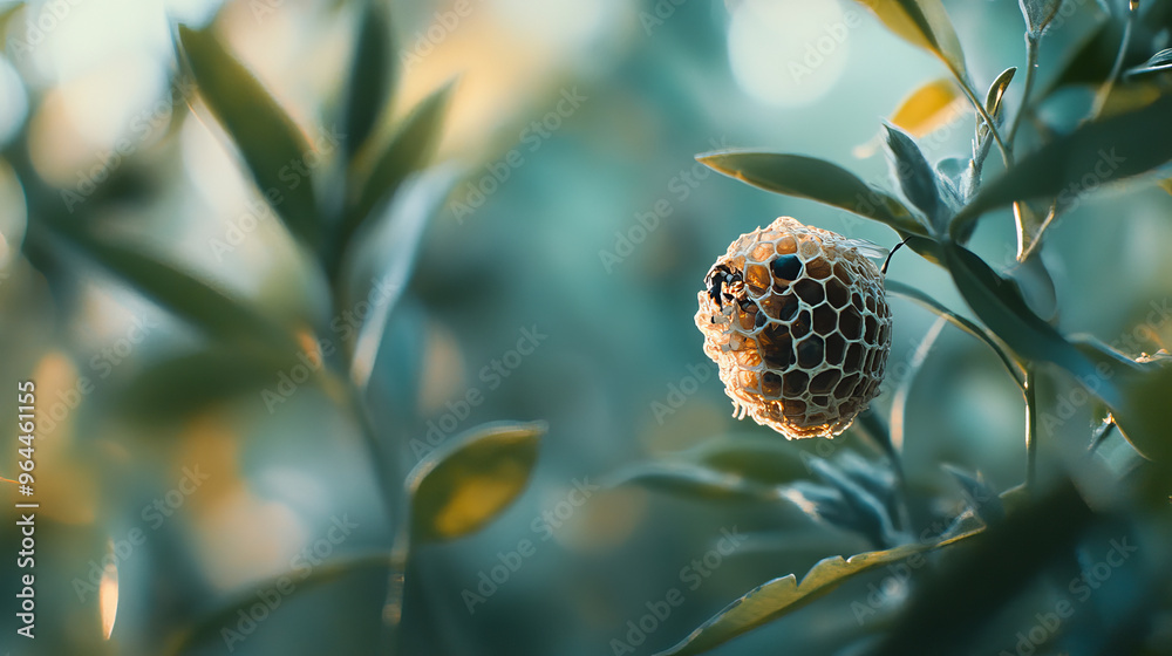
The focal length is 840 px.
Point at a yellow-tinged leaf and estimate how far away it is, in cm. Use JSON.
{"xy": [471, 479], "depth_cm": 19.9}
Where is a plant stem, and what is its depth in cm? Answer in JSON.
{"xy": [1030, 429], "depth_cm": 15.5}
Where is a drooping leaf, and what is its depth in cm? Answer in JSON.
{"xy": [185, 296], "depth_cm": 22.5}
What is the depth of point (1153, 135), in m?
0.129
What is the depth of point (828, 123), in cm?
33.0
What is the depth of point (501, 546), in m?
0.308
